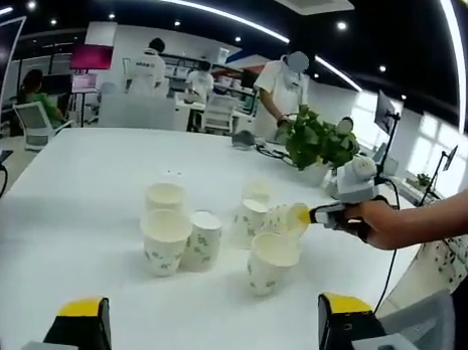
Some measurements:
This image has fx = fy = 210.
Input: After turning the image 90 degrees clockwise, is the white paper cup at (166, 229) above or below the plant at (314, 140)?
[A] above
[B] below
Output: A
Input: Measured horizontally, which side edge of the photo is a longer distance from the plant: right or left?
[A] right
[B] left
Output: B
Input: Suppose a depth-based mist overlay is applied to the picture. Which of the white paper cup or the plant would be hidden more by the mist?
[A] the white paper cup
[B] the plant
Output: B
Input: Which would a tape measure from the camera show a bigger reading for, the white paper cup or the plant?
[A] the plant
[B] the white paper cup
Output: A
